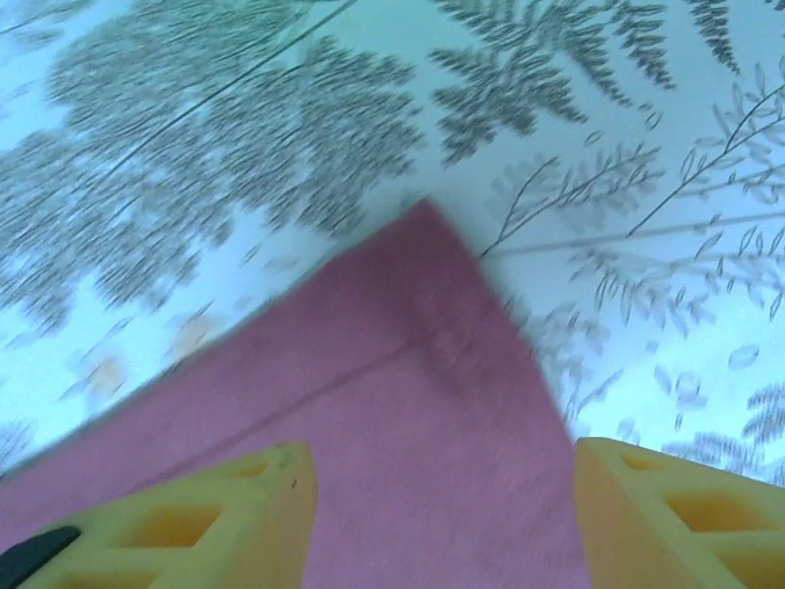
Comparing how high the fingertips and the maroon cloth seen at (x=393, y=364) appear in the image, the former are lower.
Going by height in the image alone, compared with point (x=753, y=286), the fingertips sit lower.
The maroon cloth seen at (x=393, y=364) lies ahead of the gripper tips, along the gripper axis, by 5 cm.
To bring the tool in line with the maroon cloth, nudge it left.
